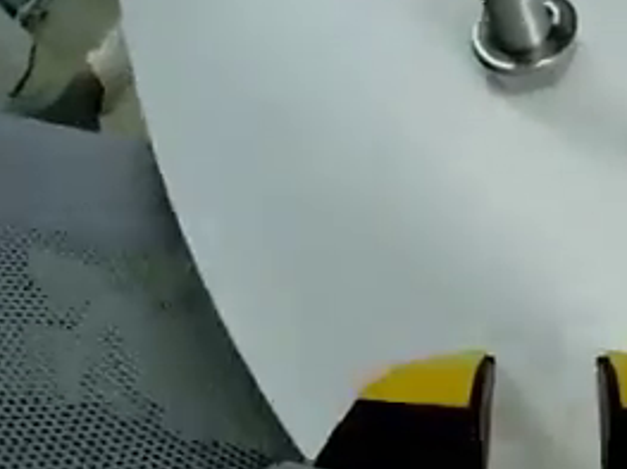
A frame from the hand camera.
pixel (308,74) distance to camera: 0.22 meters
pixel (139,3) vs pixel (616,79) nearer: pixel (616,79)
camera range to pixel (537,229): 0.14 meters
camera depth of pixel (287,65): 0.23 meters
pixel (623,179) distance from viewpoint: 0.13 meters
estimated depth of pixel (408,148): 0.18 meters
